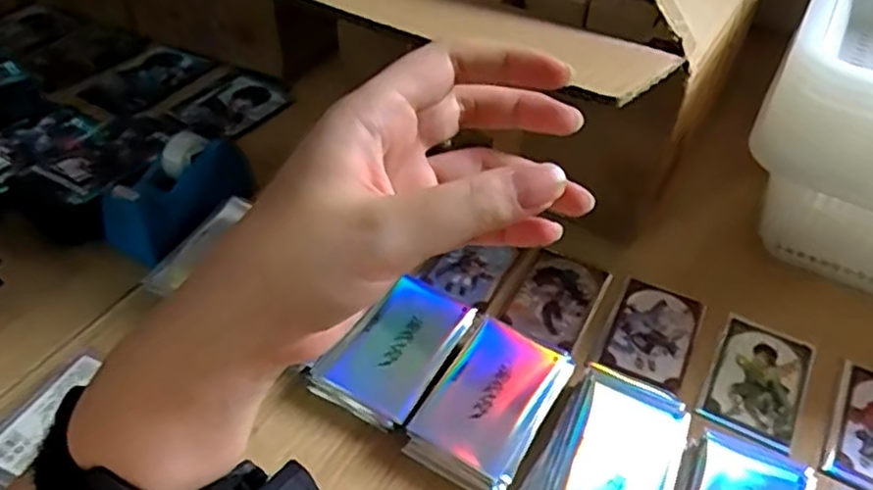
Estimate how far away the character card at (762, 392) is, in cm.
46.4
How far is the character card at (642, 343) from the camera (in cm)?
48.7
